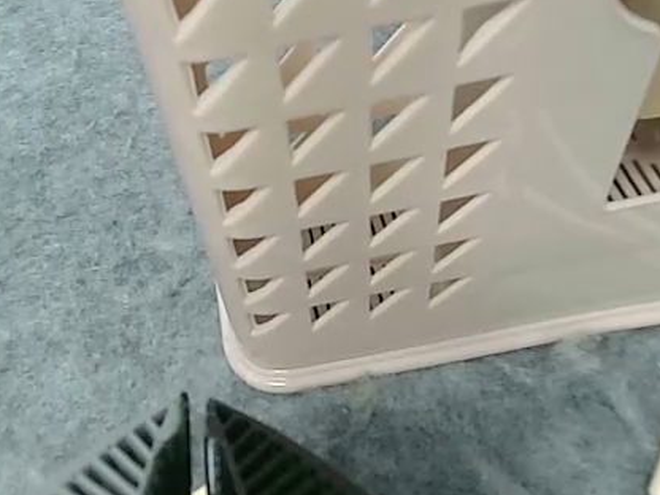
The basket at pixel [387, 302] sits 0.18 m from the camera.
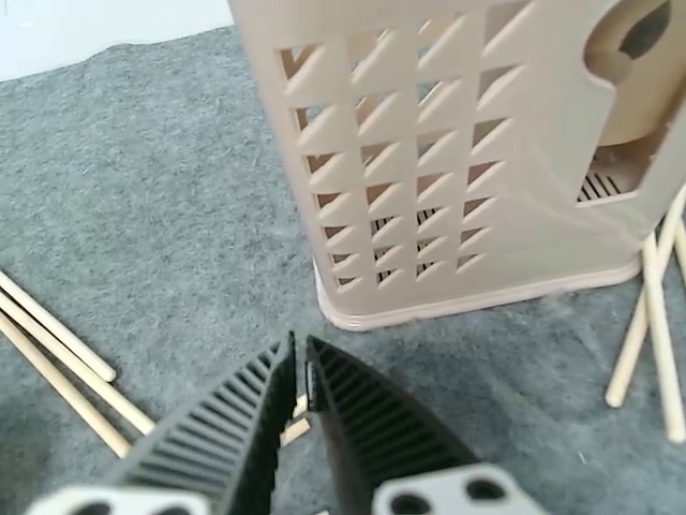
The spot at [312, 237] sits 0.16 m from the camera.
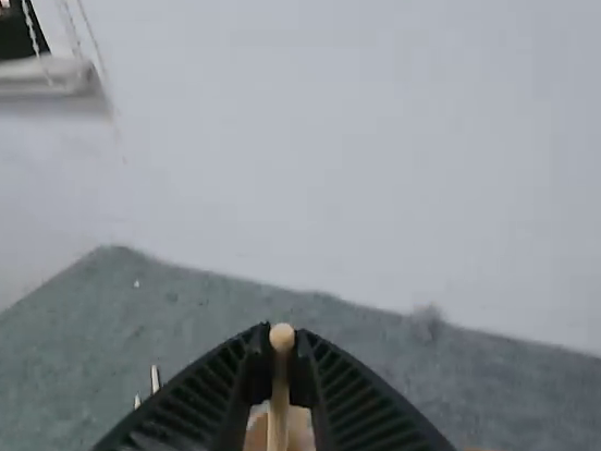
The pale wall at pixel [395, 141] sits 0.41 m from the camera.
